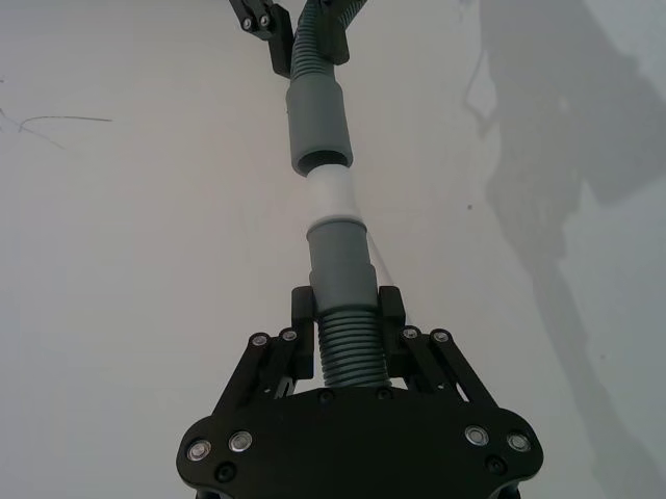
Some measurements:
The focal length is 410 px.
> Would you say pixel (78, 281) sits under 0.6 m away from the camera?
Yes
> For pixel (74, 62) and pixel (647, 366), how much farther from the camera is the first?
I'd say 0.222 m.
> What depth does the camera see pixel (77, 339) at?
Roughly 0.408 m from the viewpoint.
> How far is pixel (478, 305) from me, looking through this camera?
0.313 m or so.
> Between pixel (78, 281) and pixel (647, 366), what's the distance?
Estimated: 0.472 m.
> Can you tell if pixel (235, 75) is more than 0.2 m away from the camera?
Yes
